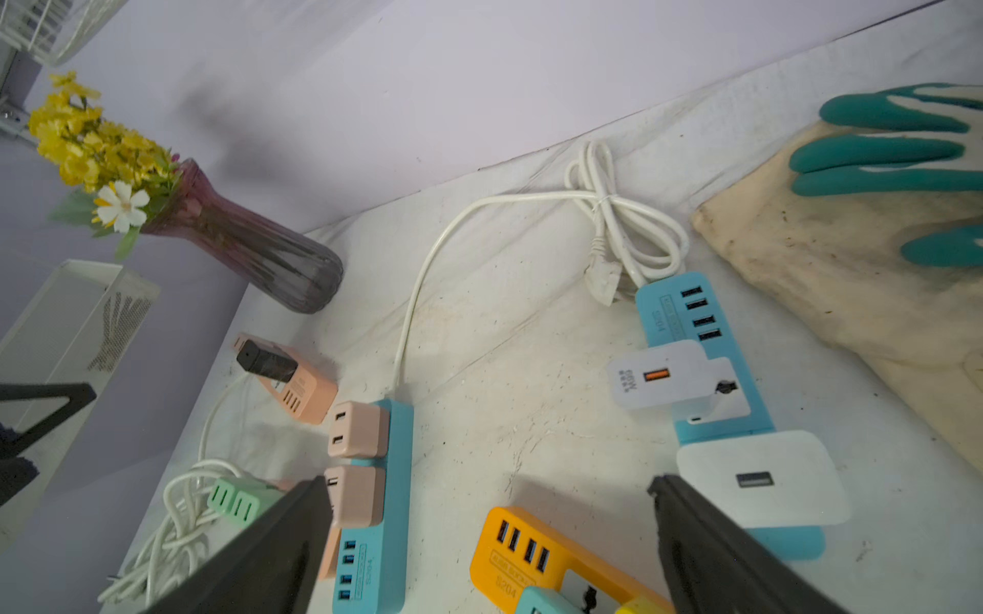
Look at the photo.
I'm teleoperating. How do I nudge the gripper in its own frame to get to the glove at (881, 180)?
a: 24.7 cm to the left; 5.4 cm up; 16.4 cm forward
b: 24.7 cm to the right; 5.4 cm up; 16.4 cm forward
c: 24.7 cm to the left; 5.4 cm down; 16.4 cm forward
d: 24.7 cm to the right; 5.4 cm down; 16.4 cm forward
=> b
The orange strip at (511, 563) is on the left or the right of the end effector?
a: right
b: left
=> a
I'd like the distance from the camera to the orange strip at (511, 563).
a: 14.4 cm
b: 22.7 cm
=> b
